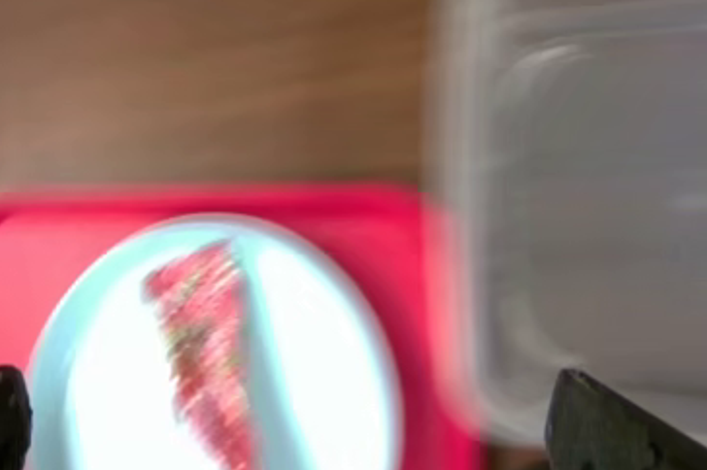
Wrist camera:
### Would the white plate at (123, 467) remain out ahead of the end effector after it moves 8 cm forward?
Yes

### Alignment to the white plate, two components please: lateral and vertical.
Left: 8.2 cm; down: 19.2 cm

